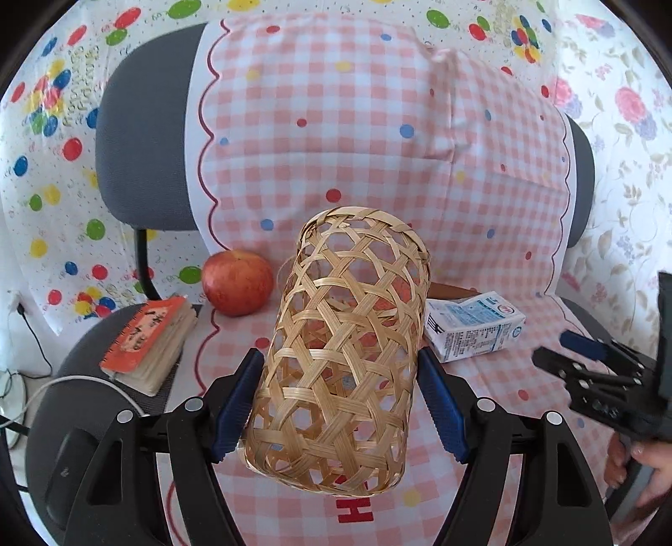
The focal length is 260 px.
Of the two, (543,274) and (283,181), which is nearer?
(283,181)

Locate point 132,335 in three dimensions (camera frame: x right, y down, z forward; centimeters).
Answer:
(-20.6, 4.9, 19.4)

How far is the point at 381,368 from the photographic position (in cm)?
8.8

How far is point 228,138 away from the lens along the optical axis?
0.684ft

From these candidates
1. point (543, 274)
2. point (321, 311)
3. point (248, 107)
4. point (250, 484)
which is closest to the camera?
point (321, 311)

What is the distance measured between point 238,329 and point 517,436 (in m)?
0.252

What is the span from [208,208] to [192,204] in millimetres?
19

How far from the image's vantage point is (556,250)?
339 millimetres

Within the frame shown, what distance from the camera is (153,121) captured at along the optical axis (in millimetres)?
182

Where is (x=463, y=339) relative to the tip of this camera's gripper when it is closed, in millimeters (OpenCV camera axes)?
(119, 16, 92)

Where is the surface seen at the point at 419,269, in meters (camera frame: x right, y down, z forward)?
(0.041, -0.009, 0.128)

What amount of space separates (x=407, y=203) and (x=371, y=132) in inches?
3.45

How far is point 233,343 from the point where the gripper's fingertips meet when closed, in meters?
0.149

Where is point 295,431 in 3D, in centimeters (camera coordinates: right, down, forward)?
(-1.5, 4.9, 7.6)

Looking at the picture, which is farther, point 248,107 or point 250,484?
point 248,107

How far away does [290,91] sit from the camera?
19.5cm

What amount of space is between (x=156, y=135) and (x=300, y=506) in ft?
1.169

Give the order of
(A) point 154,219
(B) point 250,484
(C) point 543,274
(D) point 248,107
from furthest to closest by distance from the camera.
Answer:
(C) point 543,274 > (A) point 154,219 > (D) point 248,107 > (B) point 250,484

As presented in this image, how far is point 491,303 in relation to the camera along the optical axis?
25.5 centimetres

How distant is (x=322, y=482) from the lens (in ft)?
0.231

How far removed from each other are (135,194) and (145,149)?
2.12 inches

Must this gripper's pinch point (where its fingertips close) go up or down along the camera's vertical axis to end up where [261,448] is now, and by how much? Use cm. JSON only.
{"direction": "down", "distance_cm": 2.2}

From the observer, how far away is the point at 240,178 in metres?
0.231

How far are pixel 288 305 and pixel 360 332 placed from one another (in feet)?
0.109

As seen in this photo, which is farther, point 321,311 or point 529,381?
point 529,381

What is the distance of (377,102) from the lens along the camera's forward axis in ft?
0.663

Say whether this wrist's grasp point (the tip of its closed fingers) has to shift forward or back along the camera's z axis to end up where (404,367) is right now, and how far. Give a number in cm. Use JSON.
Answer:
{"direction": "back", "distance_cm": 3.4}
